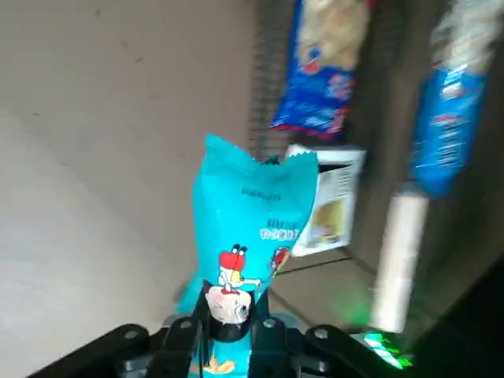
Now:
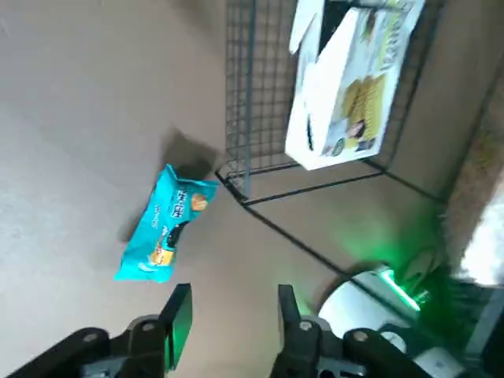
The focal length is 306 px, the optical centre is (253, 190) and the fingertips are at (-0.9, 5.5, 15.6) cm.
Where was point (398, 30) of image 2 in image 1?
[348, 174]
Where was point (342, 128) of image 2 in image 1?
[318, 231]
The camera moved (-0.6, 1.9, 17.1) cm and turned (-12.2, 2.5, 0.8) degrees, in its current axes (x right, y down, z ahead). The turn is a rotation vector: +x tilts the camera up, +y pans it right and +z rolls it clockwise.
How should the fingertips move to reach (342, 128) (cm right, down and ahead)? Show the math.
In image 1: (318, 231)
Lens distortion: small
Without the rotation = (318, 231) rotated by (12.2, -2.5, -0.8) degrees = (304, 165)
Shift in x = 304 − 342 = -38 px
Pixels from centre = 304 − 253 = 51 px
Depth = (focal length × move right − pixels from centre × move ahead) ÷ shift = (306 × (-0.6) − 51 × 17.1) ÷ (-38) = (-183.6 − 872.1) ÷ (-38) = -1055.7 ÷ (-38) = 27.8 cm
Right of the camera = (x − centre x) × depth ÷ focal length = (342 − 253) × 27.8 ÷ 306 = 8.1 cm
Down from the camera = (y − centre y) × depth ÷ focal length = (128 − 190) × 27.8 ÷ 306 = -5.6 cm
From the fingertips = (right, down, depth) − fingertips = (8.1, -5.6, 27.8) − (-0.9, 5.5, 15.6) = (9.0, -11.1, 12.2) cm
Would closing now pinch that exact spot? no
